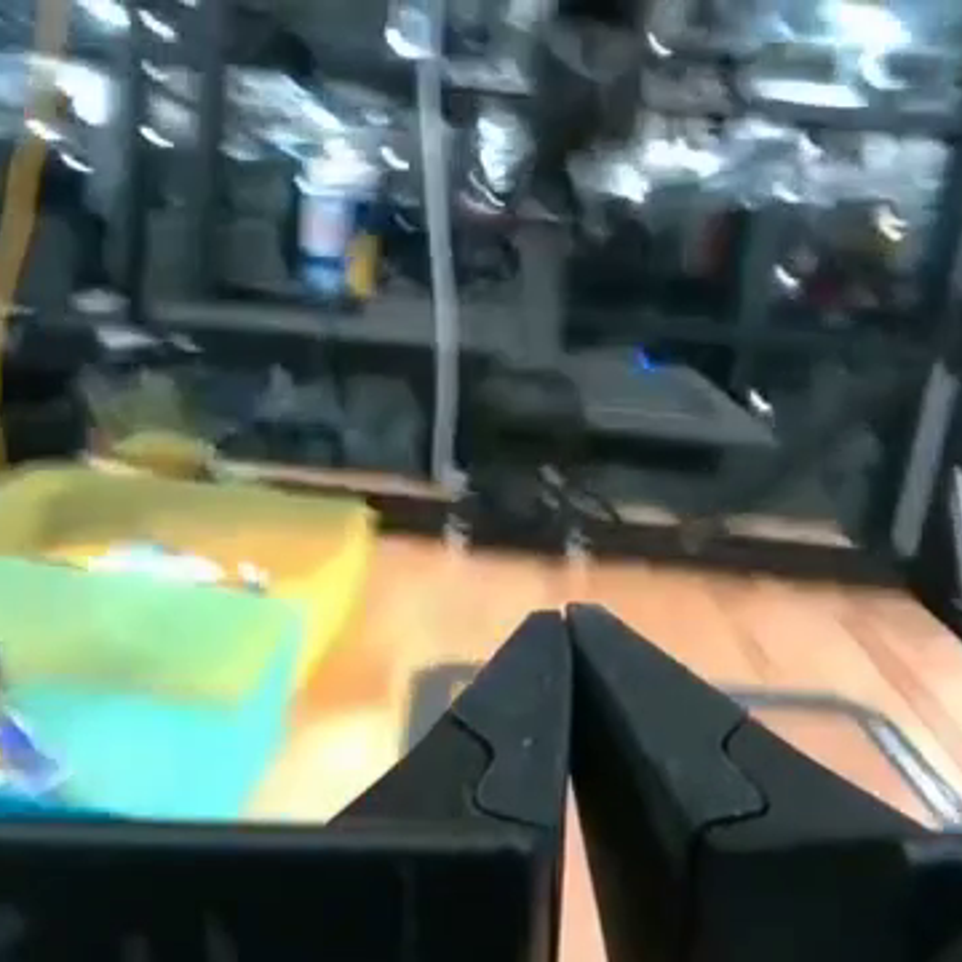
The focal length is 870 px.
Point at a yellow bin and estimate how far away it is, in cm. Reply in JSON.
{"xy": [52, 509], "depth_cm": 64.9}
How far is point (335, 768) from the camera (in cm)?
42.9
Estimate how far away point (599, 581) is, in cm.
71.3
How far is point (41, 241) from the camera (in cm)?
308.8
